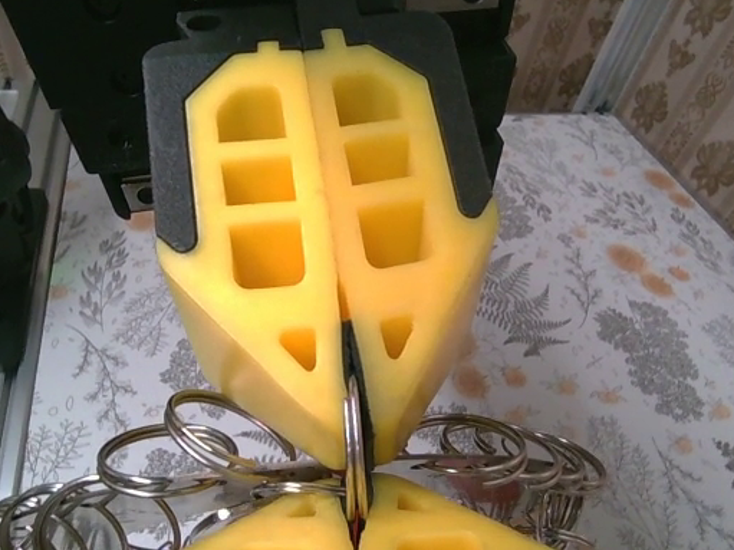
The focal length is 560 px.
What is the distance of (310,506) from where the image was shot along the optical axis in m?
0.080

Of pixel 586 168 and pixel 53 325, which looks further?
pixel 586 168

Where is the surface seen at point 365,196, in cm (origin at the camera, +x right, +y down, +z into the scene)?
(0.0, -1.2, 8.5)

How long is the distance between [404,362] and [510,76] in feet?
0.292

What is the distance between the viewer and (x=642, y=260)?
1.945 feet

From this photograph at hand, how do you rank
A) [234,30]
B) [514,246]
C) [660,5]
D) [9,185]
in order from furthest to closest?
[660,5] > [514,246] > [9,185] > [234,30]

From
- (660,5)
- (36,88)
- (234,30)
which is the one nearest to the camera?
(234,30)

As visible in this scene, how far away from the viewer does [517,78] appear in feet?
2.731

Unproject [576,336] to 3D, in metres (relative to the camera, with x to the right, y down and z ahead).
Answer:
(0.185, 0.055, 0.501)

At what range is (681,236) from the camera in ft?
2.079

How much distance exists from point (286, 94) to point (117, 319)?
0.395m

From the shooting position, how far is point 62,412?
1.221 feet

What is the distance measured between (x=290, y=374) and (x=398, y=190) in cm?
3.2

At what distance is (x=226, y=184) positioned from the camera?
0.280ft

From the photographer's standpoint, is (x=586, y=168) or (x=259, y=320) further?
(x=586, y=168)

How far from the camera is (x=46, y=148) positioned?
0.566m

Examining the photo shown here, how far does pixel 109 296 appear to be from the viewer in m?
0.448

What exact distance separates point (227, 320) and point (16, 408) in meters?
0.377

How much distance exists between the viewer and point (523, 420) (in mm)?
430

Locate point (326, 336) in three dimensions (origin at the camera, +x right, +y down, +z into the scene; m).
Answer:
(-0.006, 0.008, 0.076)

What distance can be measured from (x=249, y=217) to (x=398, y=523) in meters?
0.047

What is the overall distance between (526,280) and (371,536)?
49.5cm

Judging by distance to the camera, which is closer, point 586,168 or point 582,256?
point 582,256
